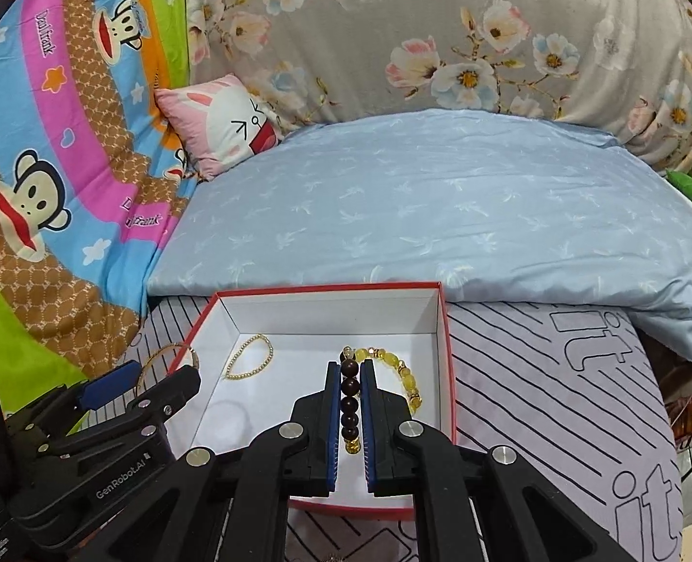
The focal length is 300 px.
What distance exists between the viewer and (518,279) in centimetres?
27.5

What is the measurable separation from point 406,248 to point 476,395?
185 millimetres

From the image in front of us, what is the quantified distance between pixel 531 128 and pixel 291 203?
2.508 feet

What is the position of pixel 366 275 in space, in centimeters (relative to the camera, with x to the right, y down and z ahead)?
(2.2, -0.6, 31.7)

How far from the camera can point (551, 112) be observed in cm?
71.6

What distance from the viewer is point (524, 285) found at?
0.273 metres

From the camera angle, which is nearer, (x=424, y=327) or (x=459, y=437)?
(x=459, y=437)

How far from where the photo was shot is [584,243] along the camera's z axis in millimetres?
302

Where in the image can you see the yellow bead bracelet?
[404,371]

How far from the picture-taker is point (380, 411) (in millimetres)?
86

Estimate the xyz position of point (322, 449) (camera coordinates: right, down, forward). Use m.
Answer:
(-0.006, 0.044, 0.071)

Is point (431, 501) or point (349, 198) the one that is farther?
point (349, 198)

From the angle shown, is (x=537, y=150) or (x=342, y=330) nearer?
(x=342, y=330)

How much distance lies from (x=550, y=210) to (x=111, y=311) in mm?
722

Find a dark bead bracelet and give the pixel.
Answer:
(350, 403)

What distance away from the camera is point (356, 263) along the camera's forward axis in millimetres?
340

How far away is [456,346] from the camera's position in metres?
0.266

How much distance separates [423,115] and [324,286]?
82.5cm

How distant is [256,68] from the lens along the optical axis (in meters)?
0.818
